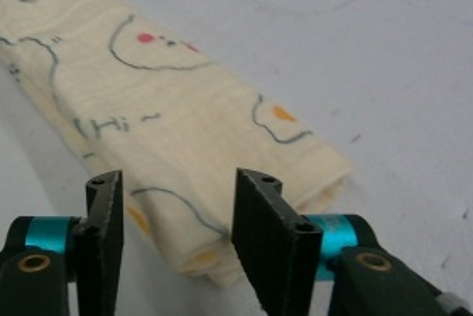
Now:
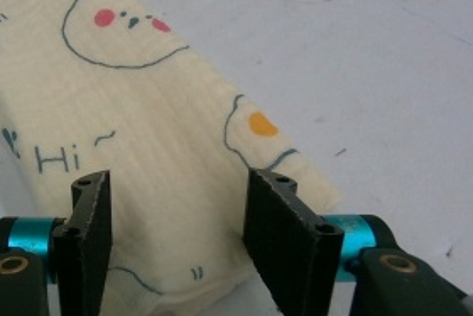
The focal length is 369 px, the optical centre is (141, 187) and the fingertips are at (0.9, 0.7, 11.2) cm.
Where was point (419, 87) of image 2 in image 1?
[428, 71]
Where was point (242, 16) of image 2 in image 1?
[259, 33]
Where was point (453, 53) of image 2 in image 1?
[460, 36]
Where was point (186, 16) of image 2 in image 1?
[212, 41]
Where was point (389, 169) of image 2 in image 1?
[403, 148]
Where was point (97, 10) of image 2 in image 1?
[139, 33]
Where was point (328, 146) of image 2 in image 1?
[344, 134]
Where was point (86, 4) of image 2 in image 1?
[130, 29]
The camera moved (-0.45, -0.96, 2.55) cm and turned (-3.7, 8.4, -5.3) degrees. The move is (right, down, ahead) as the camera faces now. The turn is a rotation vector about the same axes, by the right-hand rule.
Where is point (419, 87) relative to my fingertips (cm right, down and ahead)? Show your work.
Same point in image 1: (428, 71)
Lens distortion: small
With the camera's turn undone = (428, 71) rotated by (3.7, -8.4, 5.3) degrees = (363, 80)
Shift in x = 363 − 419 = -56 px
Pixels from centre = 363 − 141 = 222 px
Depth = (focal length × move right − pixels from centre × move ahead) / shift = (369 × (-0.45) − 222 × 2.55) / (-56) = (-166.05 − 566.1) / (-56) = -732.15 / (-56) = 13.1 cm
Right of the camera = (x − centre x) × depth / focal length = (419 − 141) × 13.1 / 369 = 9.9 cm
Down from the camera = (y − centre y) × depth / focal length = (87 − 187) × 13.1 / 369 = -3.6 cm
From the fingertips = (right, down, depth) − fingertips = (9.9, -3.6, 13.1) − (0.9, 0.7, 11.2) = (9.0, -4.3, 1.9) cm
Is that point where the fingertips would close? no
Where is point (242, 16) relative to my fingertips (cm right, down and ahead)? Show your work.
Same point in image 1: (259, 33)
Lens distortion: small
With the camera's turn undone = (259, 33) rotated by (3.7, -8.4, 5.3) degrees = (219, 20)
Shift in x = 219 − 242 = -23 px
Pixels from centre = 219 − 141 = 78 px
Depth = (focal length × move right − pixels from centre × move ahead) / shift = (369 × (-0.45) − 78 × 2.55) / (-23) = (-166.05 − 198.9) / (-23) = -364.95 / (-23) = 15.9 cm
Right of the camera = (x − centre x) × depth / focal length = (242 − 141) × 15.9 / 369 = 4.4 cm
Down from the camera = (y − centre y) × depth / focal length = (16 − 187) × 15.9 / 369 = -7.4 cm
From the fingertips = (right, down, depth) − fingertips = (4.4, -7.4, 15.9) − (0.9, 0.7, 11.2) = (3.5, -8.1, 4.7) cm
Is that point where the fingertips would close? no
